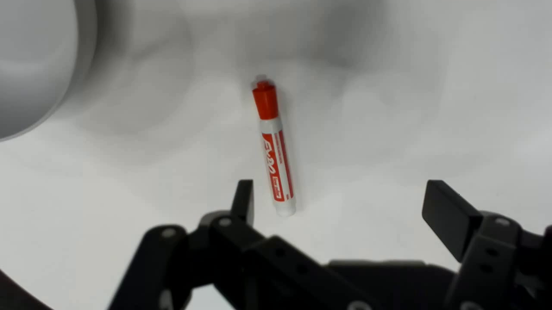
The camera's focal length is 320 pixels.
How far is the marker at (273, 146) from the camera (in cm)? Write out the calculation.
Real size ≈ 12.5 cm
Opposite edges: (261, 78), (286, 215)
Size in pixels = sqrt((286 - 261)^2 + (215 - 78)^2) = 139 px
Distance = focal length * real size / size in pixels = 320 * 12.5 / 139 = 28.8 cm
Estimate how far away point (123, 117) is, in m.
0.266
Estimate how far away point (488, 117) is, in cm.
26.3
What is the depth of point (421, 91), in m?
0.254
